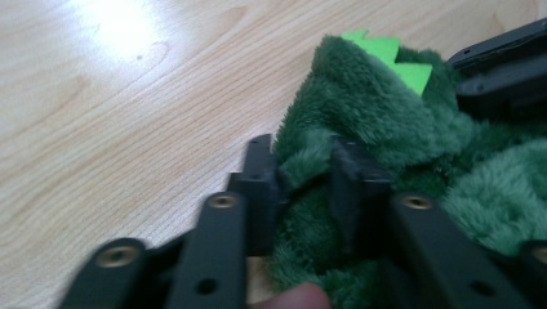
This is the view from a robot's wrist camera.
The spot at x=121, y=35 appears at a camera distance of 14.2 centimeters.
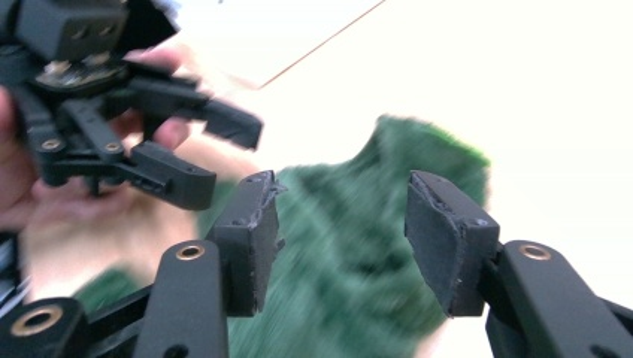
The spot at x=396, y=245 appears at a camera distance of 18.2 centimeters.
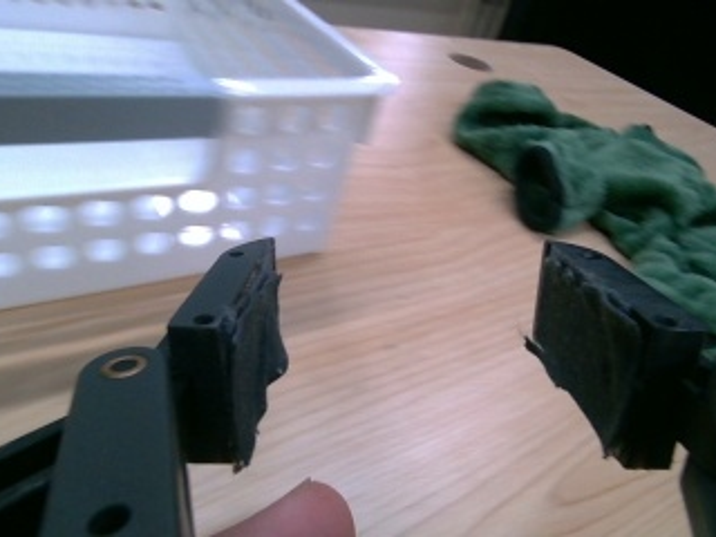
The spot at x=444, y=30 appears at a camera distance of 173.9 centimeters.
